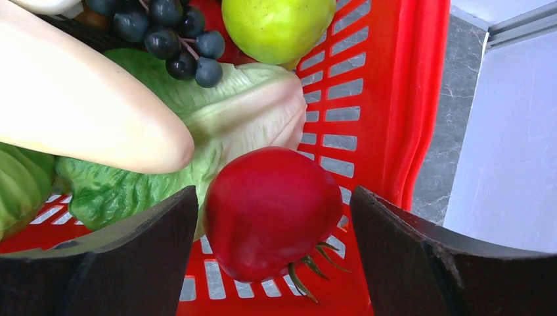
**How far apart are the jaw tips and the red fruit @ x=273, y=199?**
approximately 1.2 centimeters

